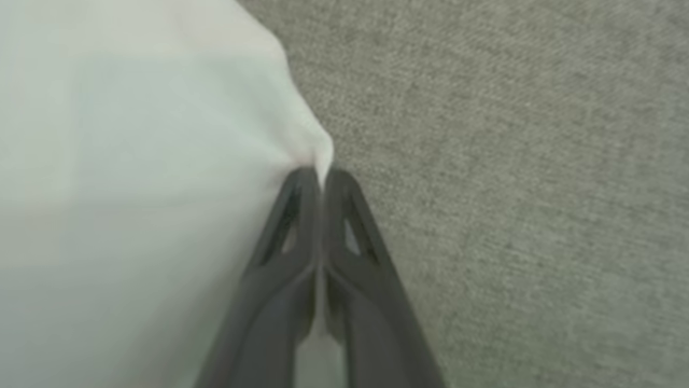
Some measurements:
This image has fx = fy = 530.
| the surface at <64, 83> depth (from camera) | 3.3 inches |
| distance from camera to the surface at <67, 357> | 3.7 inches |
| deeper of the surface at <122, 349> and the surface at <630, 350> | The surface at <630, 350> |
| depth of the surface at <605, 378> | 4.6 inches |
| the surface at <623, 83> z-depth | 4.2 inches |
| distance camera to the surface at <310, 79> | 3.7 inches |
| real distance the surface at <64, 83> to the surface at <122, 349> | 1.9 inches |
